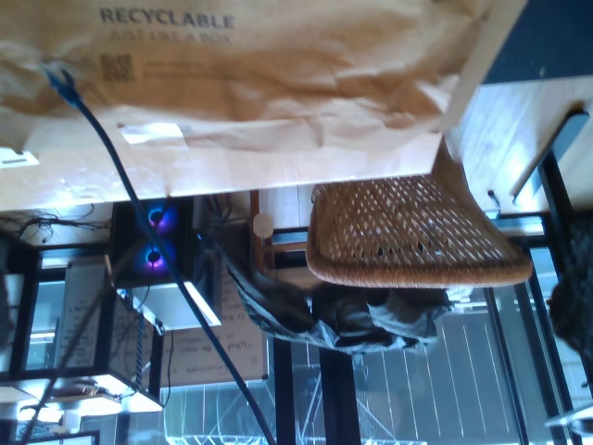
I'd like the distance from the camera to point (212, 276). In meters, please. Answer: 2.219 m.
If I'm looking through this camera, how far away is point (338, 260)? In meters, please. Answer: 1.242 m.
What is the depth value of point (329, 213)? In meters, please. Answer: 1.352 m.
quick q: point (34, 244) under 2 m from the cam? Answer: No.
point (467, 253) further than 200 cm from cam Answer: No.
